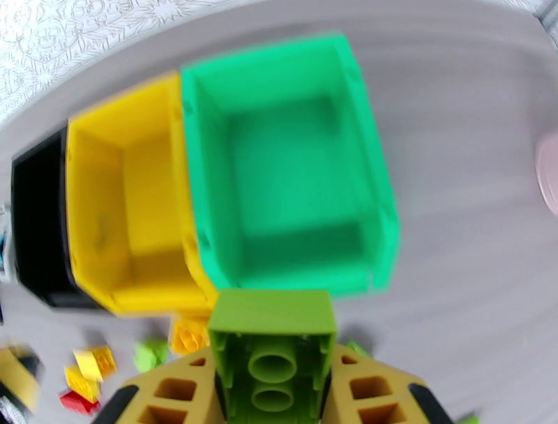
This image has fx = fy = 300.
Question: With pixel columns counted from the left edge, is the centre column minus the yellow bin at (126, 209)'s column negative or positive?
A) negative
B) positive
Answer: B)

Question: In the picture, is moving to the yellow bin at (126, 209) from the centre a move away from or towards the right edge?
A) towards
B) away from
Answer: B)

